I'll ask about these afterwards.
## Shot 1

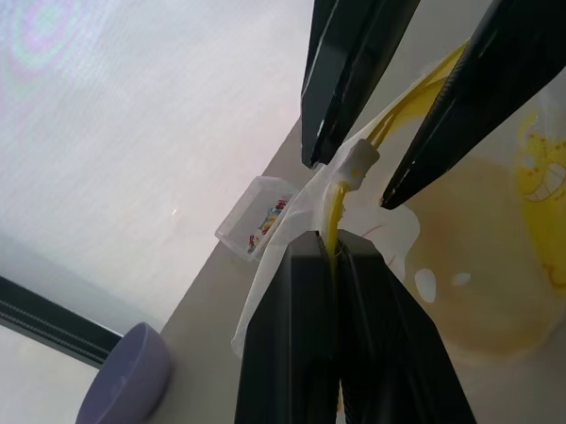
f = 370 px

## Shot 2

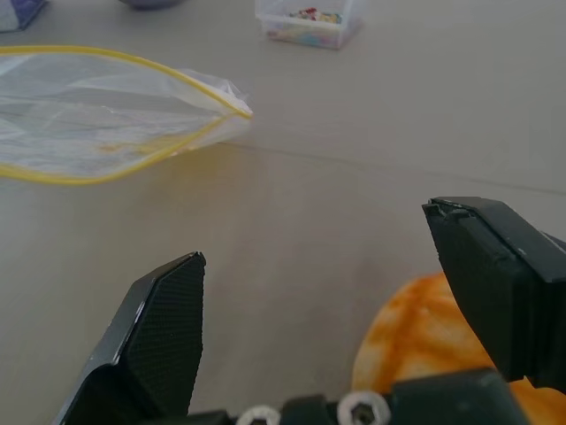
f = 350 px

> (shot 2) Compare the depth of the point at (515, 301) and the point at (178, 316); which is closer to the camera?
The point at (515, 301)
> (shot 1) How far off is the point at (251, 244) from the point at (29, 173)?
Approximately 46.4 cm
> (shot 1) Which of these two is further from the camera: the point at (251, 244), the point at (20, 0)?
The point at (20, 0)
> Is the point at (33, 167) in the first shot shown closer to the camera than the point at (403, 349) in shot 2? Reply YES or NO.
NO
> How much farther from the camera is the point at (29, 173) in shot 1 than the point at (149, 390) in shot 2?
62.7 cm
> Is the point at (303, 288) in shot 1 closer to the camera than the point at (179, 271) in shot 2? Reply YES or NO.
YES
